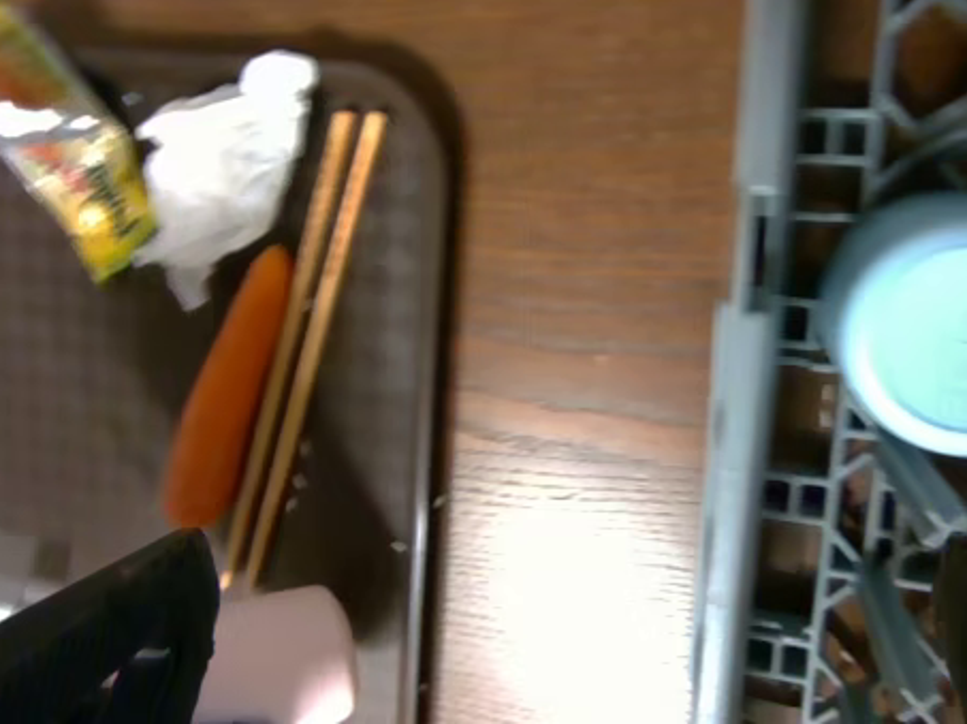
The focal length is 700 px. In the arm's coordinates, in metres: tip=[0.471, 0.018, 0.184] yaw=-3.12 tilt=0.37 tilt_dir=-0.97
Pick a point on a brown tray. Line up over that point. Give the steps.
Brown tray: at (52, 359)
Going straight down, the gripper lands at: (687, 366)
Error right in the picture ≈ -0.321 m
Error up in the picture ≈ -0.009 m
Picture right, in the arm's axes = (cos(yaw), sin(yaw)) = (cos(-3.12), sin(-3.12)) = (-1.000, -0.022)
Picture up, in the arm's axes = (-sin(yaw), cos(yaw)) = (0.022, -1.000)
Move = error right × picture right + error up × picture up = -0.321 × (-1.000, -0.022) + (-0.009) × (0.022, -1.000) = (0.321, 0.016) m
Target = tip + move = (0.471, 0.018) + (0.321, 0.016) = (0.792, 0.034) m
Distance to move = √(0.321² + 0.016²) = 0.321 m
Already lined up (within 0.02 m)? 0.321 ≥ 0.02, so no
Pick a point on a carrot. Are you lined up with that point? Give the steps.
Carrot: at (203, 466)
Going straight down, the gripper lands at: (687, 366)
Error right in the picture ≈ -0.213 m
Error up in the picture ≈ -0.049 m
Picture right, in the arm's axes = (cos(yaw), sin(yaw)) = (cos(-3.12), sin(-3.12)) = (-1.000, -0.022)
Picture up, in the arm's axes = (-sin(yaw), cos(yaw)) = (0.022, -1.000)
Move = error right × picture right + error up × picture up = -0.213 × (-1.000, -0.022) + (-0.049) × (0.022, -1.000) = (0.212, 0.054) m
Target = tip + move = (0.471, 0.018) + (0.212, 0.054) = (0.683, 0.072) m
Distance to move = √(0.212² + 0.054²) = 0.219 m
Lined up (within 0.02 m)? 0.219 ≥ 0.02, so no
